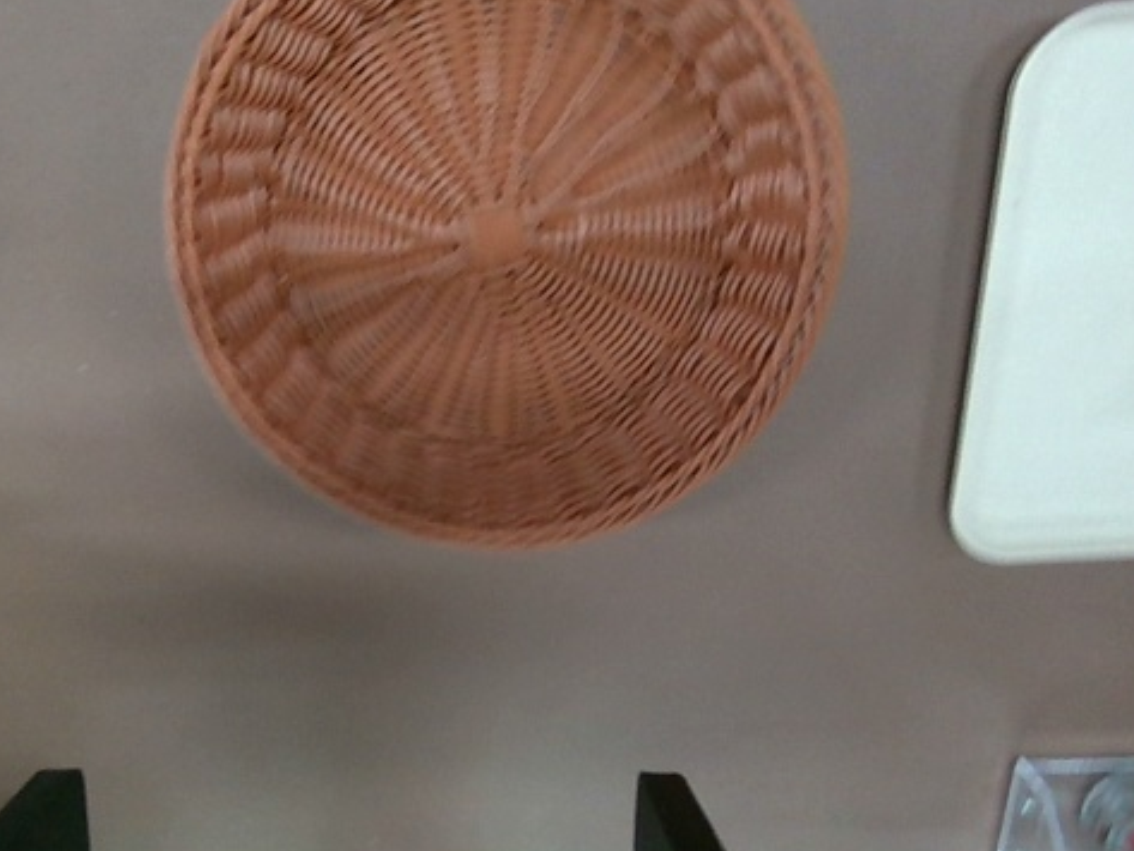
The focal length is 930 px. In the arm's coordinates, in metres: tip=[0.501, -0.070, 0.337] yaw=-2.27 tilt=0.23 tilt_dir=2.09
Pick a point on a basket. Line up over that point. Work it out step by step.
Basket: at (509, 212)
Going straight down, the gripper lands at: (462, 346)
Offset right in the image ≈ 0.022 m
Offset up in the image ≈ 0.064 m
Image right, in the arm's axes = (cos(yaw), sin(yaw)) = (cos(-2.27), sin(-2.27)) = (-0.644, -0.765)
Image up, in the arm's axes = (-sin(yaw), cos(yaw)) = (0.765, -0.644)
Move = offset right * image right + offset up * image up = 0.022 * (-0.644, -0.765) + 0.064 * (0.765, -0.644) = (0.035, -0.058) m
Goal = tip + move = (0.501, -0.070) + (0.035, -0.058) = (0.536, -0.128) m
Distance to move = sqrt(0.035^2 + (-0.058)^2) = 0.068 m
Lined up already (within 0.02 m)? 0.068 >= 0.02, so no
